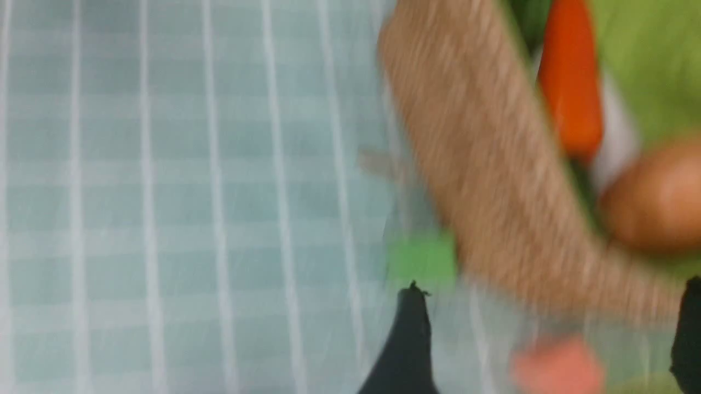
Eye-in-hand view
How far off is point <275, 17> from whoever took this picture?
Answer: 36.4 centimetres from the camera.
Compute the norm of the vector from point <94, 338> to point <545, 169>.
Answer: Close to 26.8 centimetres.
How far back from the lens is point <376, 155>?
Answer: Roughly 35.2 centimetres from the viewpoint.
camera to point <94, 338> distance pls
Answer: The camera is 29.4 centimetres from point <94, 338>.
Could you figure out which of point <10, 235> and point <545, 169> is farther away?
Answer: I'd go with point <10, 235>.
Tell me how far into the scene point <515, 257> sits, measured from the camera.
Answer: Approximately 26.8 centimetres.
